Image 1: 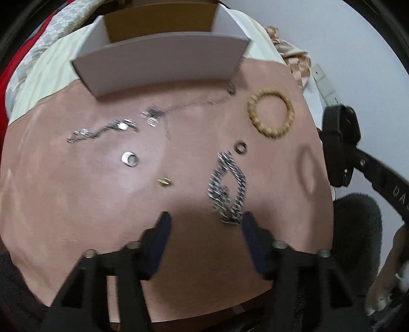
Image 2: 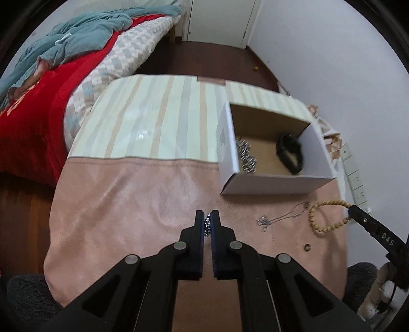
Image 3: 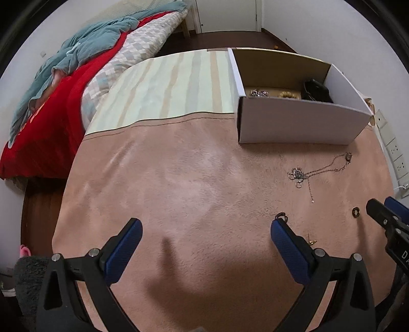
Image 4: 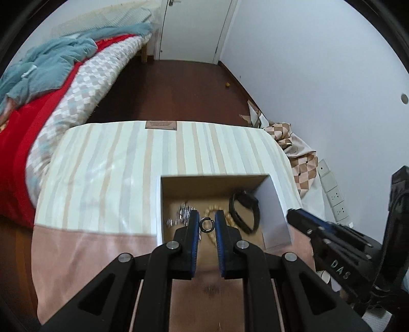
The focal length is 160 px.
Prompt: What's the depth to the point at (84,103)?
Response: about 35.2 centimetres

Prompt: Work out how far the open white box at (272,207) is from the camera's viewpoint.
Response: about 23.2 centimetres

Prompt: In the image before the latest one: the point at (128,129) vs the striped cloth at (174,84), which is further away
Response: the striped cloth at (174,84)

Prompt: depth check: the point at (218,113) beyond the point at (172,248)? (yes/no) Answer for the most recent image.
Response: yes

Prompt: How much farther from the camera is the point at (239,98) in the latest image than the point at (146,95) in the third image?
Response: 118.2 centimetres

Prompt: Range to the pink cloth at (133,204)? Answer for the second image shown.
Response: about 19.6 centimetres

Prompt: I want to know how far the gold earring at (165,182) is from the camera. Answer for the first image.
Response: about 13.9 centimetres

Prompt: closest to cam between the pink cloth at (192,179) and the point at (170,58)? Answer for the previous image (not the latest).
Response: the pink cloth at (192,179)

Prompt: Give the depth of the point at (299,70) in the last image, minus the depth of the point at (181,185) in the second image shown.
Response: 50.3 centimetres

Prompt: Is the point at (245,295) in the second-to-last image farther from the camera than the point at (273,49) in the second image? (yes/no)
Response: no

